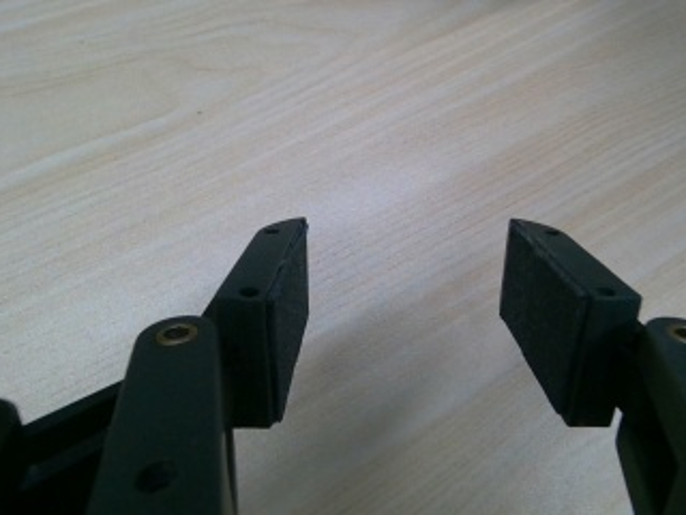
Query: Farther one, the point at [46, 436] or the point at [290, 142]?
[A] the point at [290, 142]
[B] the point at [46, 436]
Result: A
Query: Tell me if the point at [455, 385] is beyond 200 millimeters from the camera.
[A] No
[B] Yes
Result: A
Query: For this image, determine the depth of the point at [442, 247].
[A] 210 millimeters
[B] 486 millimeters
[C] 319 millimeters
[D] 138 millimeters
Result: D
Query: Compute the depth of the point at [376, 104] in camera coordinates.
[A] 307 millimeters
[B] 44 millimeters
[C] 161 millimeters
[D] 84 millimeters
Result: C
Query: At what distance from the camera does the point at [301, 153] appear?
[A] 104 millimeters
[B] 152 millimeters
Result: B
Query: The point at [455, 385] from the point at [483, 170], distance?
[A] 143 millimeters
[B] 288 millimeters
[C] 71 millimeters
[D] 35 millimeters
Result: C
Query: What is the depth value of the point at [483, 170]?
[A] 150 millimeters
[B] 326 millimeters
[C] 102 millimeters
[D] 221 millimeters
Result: A
